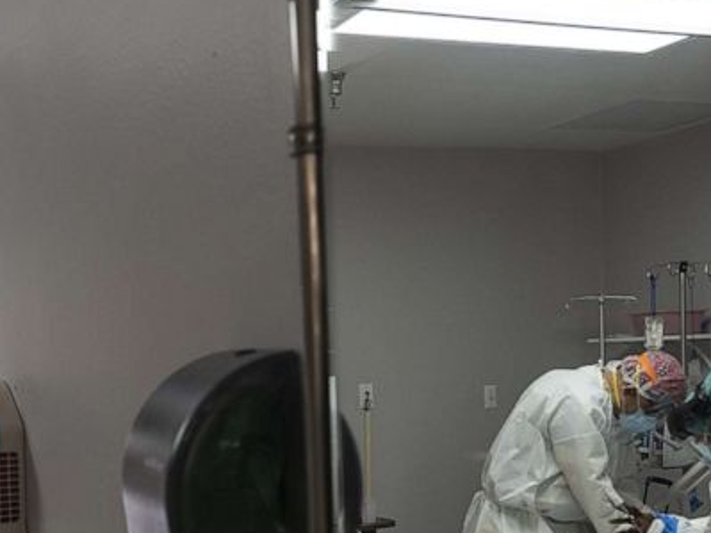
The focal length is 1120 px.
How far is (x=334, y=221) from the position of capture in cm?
67

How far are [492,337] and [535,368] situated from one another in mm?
27

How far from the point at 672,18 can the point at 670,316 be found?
0.15m

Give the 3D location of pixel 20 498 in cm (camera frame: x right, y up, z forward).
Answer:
(-52, -36, 166)

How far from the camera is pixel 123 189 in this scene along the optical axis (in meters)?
1.19

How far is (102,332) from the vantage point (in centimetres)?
127

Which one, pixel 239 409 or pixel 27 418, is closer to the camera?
pixel 239 409

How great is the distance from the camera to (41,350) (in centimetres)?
157

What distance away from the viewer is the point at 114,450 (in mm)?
1214

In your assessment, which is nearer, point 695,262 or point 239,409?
point 695,262

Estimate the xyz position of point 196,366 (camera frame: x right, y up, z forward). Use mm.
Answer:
(-119, -74, 829)

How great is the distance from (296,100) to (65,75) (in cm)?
83

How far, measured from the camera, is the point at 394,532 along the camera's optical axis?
64cm

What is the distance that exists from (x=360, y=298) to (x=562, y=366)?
0.12 metres

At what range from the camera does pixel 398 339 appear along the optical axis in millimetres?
640

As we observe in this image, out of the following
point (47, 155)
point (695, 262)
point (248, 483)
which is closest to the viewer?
point (695, 262)

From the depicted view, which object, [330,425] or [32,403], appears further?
[32,403]

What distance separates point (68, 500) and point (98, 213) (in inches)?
15.5

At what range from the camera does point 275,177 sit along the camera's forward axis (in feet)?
2.71

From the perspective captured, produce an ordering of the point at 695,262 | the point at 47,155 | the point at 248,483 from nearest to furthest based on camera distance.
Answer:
the point at 695,262 < the point at 248,483 < the point at 47,155

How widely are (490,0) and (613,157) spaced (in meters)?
0.11

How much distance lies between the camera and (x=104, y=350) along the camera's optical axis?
1.27 m

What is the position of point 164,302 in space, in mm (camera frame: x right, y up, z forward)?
(-183, -34, 1065)
